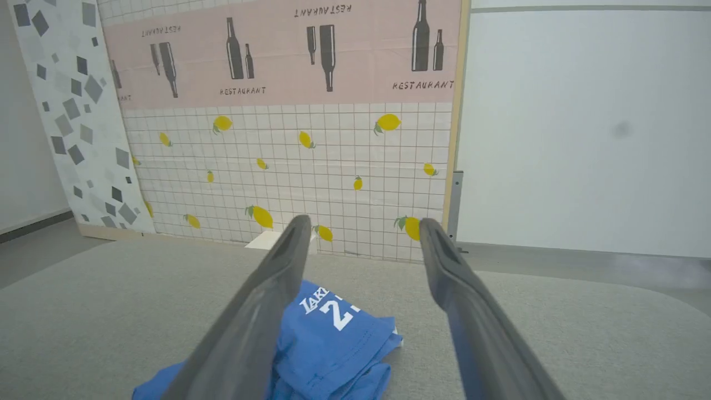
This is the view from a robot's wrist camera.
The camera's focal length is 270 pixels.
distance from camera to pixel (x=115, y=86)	41.1 in
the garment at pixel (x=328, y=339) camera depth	9.1 in
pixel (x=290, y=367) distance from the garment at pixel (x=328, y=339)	1.5 in
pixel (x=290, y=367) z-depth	8.1 in
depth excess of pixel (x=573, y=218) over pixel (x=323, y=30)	5.5 in
